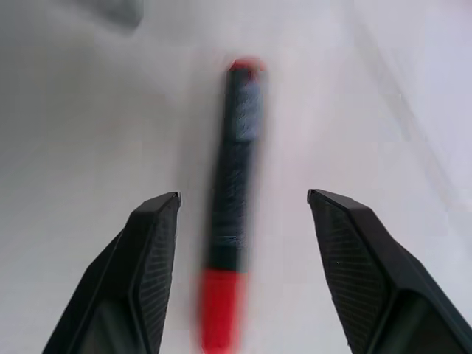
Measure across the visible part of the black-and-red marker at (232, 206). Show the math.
Actual size ≈ 1.7 cm
Endpoints: (213, 204), (246, 208)
Size in pixels = √((246 - 213)² + (208 - 204)²) = 33 px
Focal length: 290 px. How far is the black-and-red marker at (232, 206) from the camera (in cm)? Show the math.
Distance = focal length · actual size / size in pixels = 290 · 1.7 / 33 = 14.9 cm
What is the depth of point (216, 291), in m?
0.136
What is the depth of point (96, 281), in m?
0.061
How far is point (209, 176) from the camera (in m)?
0.149
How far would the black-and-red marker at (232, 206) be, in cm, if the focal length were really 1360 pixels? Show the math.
Distance = focal length · actual size / size in pixels = 1360 · 1.7 / 33 = 70.1 cm
